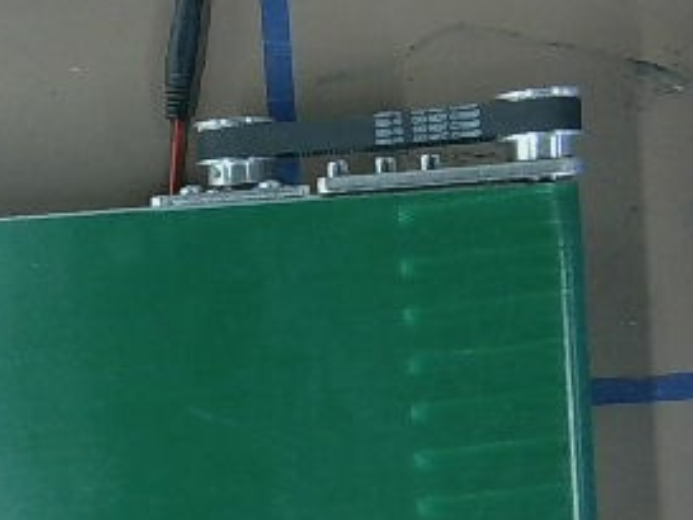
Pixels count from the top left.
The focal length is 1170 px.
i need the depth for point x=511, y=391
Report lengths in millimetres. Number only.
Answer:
365
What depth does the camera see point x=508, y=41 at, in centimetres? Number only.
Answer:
42.8
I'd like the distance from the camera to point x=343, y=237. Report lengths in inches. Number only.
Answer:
14.3
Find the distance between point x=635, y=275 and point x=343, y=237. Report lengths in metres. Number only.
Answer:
0.125
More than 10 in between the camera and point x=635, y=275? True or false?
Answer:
True
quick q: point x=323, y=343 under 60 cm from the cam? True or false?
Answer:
True
